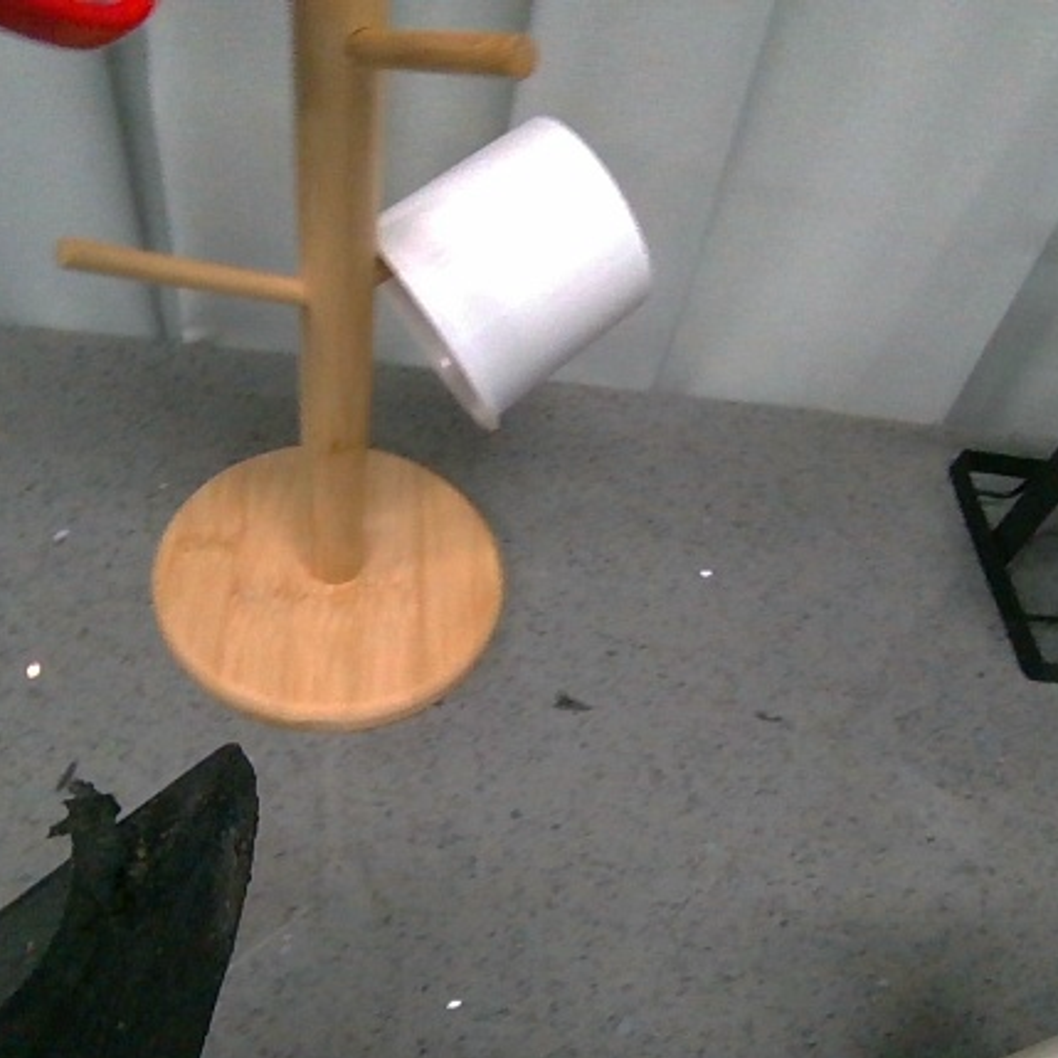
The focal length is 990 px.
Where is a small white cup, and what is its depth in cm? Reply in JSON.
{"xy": [516, 257], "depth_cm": 27.4}
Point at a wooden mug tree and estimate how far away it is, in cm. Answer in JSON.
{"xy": [326, 578], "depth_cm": 36.9}
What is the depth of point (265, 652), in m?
0.348
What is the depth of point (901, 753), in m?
0.392
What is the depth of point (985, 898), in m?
0.359
